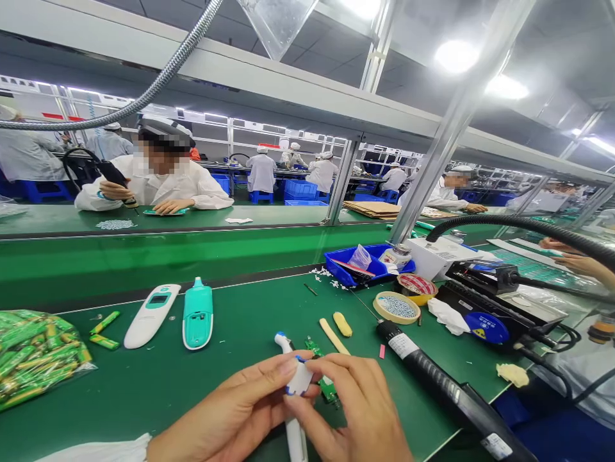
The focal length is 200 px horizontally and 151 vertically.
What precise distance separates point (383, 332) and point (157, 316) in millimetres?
364

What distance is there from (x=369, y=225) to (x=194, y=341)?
89.4cm

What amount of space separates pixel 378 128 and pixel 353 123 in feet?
0.324

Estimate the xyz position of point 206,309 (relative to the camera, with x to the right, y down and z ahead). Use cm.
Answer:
(-16.8, 17.2, 32.6)

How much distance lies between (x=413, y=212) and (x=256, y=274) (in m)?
0.461

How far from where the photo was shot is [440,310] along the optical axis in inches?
15.82

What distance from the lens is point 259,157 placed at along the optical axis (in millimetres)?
3022

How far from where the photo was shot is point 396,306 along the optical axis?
0.413 m

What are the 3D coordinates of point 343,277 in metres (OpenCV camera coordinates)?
(0.087, 0.147, 0.480)

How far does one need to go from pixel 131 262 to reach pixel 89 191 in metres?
0.355

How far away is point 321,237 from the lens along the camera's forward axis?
3.060 ft

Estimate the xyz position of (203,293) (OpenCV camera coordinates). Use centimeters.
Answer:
(-18.8, 14.9, 35.6)

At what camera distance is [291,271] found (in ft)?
1.606

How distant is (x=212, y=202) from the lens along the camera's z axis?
34.38 inches

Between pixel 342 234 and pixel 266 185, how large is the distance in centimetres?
260.6

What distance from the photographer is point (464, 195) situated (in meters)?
7.449

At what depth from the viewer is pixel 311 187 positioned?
3.316 metres

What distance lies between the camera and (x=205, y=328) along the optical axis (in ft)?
0.979
